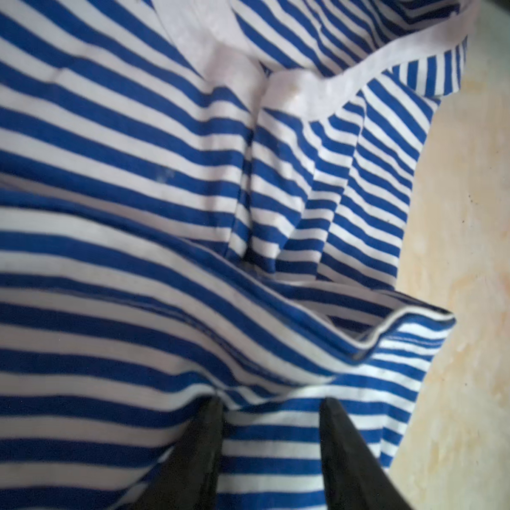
Q1. With depth held fixed, what translation aligns the gripper with the striped cloth near (x=134, y=176)?
A) 3.7 centimetres right and 7.0 centimetres down B) 3.7 centimetres right and 7.0 centimetres up C) 3.7 centimetres left and 7.0 centimetres up D) 3.7 centimetres left and 7.0 centimetres down
A1. C)

Q2. How much further along its pointing direction must the tool tip go to reach the level of the striped cloth near (x=134, y=176)?
A2. 1.8 centimetres.

